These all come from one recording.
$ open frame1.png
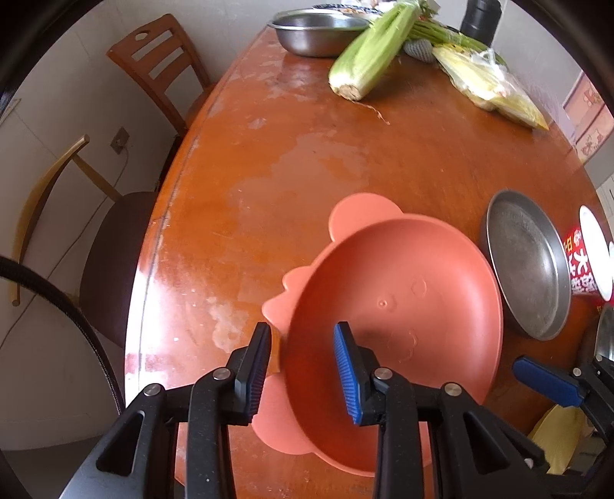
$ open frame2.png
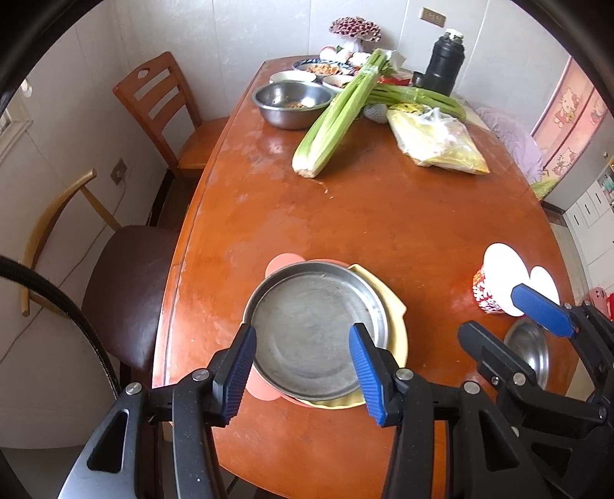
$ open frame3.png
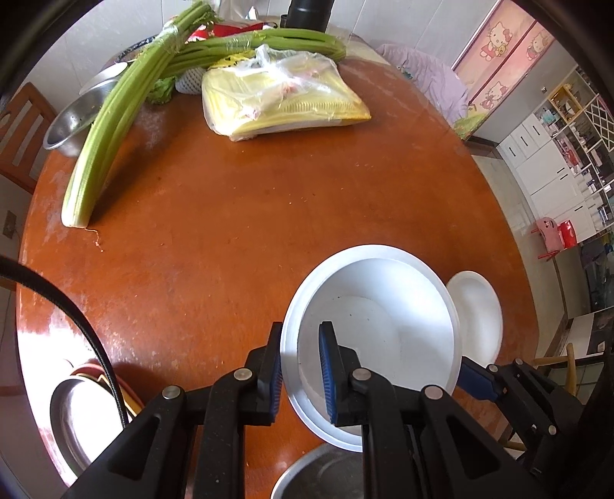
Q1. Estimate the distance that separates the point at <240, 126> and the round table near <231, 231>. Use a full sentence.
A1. The direct distance between the point at <240, 126> and the round table near <231, 231> works out to 11.5 cm.

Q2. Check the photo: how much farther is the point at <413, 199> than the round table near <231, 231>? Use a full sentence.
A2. The point at <413, 199> is farther from the camera than the round table near <231, 231> by 5.7 cm.

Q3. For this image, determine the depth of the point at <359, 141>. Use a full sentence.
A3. The camera is separated from the point at <359, 141> by 28.8 cm.

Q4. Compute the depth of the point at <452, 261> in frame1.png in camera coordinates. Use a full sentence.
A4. The depth of the point at <452, 261> in frame1.png is 12.9 cm.

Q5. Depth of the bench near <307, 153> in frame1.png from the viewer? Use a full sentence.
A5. The camera is separated from the bench near <307, 153> in frame1.png by 18.5 cm.

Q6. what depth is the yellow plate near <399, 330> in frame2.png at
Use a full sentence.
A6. The yellow plate near <399, 330> in frame2.png appears at a camera distance of 20.4 cm.

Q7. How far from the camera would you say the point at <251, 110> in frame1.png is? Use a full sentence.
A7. The point at <251, 110> in frame1.png has a depth from the camera of 21.1 cm.

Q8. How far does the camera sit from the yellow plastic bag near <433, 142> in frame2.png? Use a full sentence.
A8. The photo places the yellow plastic bag near <433, 142> in frame2.png at a depth of 32.6 cm.

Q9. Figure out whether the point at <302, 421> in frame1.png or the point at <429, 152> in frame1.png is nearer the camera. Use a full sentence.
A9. Of the point at <429, 152> in frame1.png and the point at <302, 421> in frame1.png, the one in front from the camera's view is the point at <302, 421> in frame1.png.

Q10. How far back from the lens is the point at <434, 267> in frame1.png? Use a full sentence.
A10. Along the camera's viewing axis, the point at <434, 267> in frame1.png is 13.5 cm out.

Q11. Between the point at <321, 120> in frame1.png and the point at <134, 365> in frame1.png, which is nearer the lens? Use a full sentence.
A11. Of the point at <134, 365> in frame1.png and the point at <321, 120> in frame1.png, the camera is closer to the point at <134, 365> in frame1.png.

